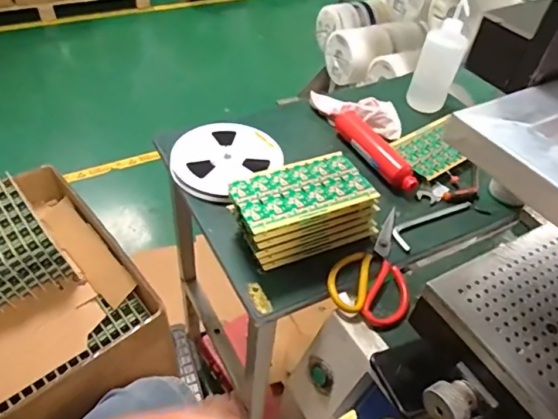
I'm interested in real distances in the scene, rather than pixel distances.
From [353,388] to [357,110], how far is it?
1.563ft

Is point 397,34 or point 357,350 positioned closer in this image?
point 357,350

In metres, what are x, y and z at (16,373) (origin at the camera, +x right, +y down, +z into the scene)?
(-0.332, 0.207, 0.581)

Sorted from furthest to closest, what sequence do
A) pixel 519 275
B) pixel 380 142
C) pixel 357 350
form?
pixel 380 142, pixel 357 350, pixel 519 275

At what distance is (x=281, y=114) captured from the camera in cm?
90.6

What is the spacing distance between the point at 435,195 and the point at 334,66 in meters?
1.072

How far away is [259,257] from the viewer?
58.1 cm

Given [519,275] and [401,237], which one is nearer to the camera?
[519,275]

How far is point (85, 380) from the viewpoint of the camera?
1.822ft

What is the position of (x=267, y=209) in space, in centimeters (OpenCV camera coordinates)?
(-1.4, 0.0, 56.9)

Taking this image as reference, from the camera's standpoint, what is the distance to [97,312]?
646 millimetres

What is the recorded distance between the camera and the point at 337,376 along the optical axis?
594 mm

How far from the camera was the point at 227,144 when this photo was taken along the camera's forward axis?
2.511ft

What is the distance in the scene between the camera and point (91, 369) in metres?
0.546

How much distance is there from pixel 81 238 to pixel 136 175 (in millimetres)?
1179

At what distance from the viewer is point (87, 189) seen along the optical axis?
175.1 centimetres

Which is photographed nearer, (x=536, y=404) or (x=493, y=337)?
(x=536, y=404)

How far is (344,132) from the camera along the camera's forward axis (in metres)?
0.810

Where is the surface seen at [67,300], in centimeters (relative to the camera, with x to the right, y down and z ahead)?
(-30.4, 13.1, 66.3)

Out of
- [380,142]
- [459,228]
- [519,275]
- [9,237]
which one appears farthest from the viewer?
[380,142]

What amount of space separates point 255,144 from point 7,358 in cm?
46.9

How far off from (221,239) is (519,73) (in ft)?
1.503

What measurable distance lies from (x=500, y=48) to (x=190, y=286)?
86.3 cm
